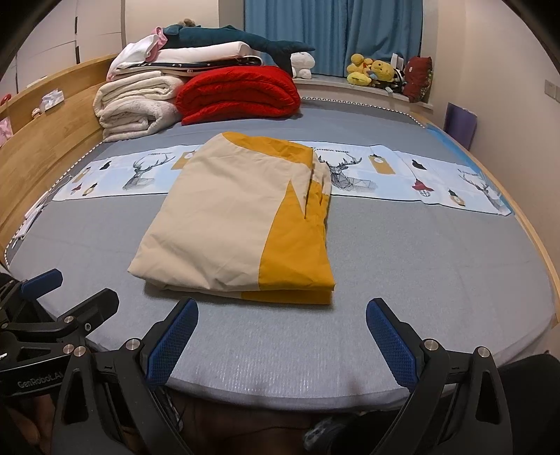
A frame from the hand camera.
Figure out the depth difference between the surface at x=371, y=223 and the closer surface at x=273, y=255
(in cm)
Just about 13.3cm.
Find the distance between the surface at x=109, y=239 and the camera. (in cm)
Its depth is about 37.4cm.
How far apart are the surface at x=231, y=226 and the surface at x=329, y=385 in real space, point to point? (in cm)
Somewhere around 24.6cm.
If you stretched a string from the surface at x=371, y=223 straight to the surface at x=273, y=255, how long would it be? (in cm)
About 23.6cm, straight-line.
